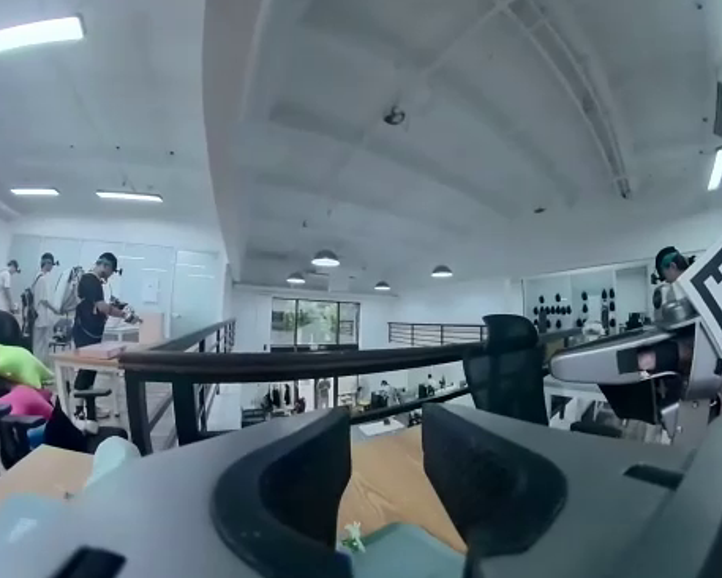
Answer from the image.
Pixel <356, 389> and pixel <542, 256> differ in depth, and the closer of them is pixel <542, 256>.
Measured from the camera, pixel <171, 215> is 4.0 meters away.
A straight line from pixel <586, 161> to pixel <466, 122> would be 2.2 meters long.
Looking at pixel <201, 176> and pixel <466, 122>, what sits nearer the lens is pixel <466, 122>.
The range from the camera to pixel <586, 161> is 2.6 meters.
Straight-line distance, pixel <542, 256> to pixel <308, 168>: 5.3 meters.
